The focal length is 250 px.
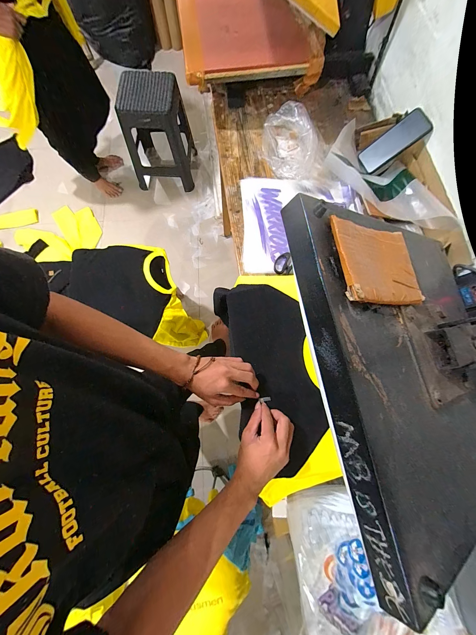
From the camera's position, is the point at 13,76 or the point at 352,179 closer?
the point at 352,179

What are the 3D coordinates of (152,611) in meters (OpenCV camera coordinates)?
(-0.103, 0.353, 0.295)

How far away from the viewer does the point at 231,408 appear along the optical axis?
125.6 centimetres

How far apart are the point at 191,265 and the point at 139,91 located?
83.8 cm

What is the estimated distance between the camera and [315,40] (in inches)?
25.83

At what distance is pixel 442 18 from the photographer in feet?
1.809

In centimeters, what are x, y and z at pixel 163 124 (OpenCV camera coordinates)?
(-43.7, -112.5, 143.6)

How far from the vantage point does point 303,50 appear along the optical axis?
672 mm

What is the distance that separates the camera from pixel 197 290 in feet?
4.712

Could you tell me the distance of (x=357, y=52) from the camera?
2.465 ft

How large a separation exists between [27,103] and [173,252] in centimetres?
85.6

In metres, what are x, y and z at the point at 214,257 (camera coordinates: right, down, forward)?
(-0.145, -0.364, 1.488)

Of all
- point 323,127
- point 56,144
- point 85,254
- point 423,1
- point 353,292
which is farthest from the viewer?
point 56,144

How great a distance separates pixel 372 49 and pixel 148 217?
4.161 ft

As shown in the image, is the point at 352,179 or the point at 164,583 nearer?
the point at 164,583

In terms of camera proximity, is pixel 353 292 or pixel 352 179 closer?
pixel 353 292

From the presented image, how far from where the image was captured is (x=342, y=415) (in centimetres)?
23.8

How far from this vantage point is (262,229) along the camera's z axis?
0.703 metres

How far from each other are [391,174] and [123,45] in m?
2.109

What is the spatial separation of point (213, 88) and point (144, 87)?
0.597m

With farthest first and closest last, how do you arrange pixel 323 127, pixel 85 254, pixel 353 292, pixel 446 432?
pixel 85 254 → pixel 323 127 → pixel 446 432 → pixel 353 292

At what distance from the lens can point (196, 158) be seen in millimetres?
1627

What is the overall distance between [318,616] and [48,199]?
222.8 cm
